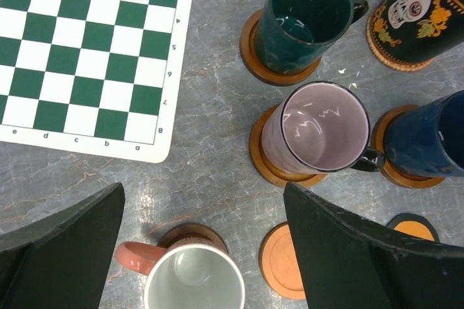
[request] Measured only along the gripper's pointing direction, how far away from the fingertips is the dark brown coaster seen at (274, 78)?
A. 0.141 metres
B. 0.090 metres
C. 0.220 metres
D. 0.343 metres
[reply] C. 0.220 metres
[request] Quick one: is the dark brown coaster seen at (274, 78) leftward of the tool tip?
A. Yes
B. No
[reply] B. No
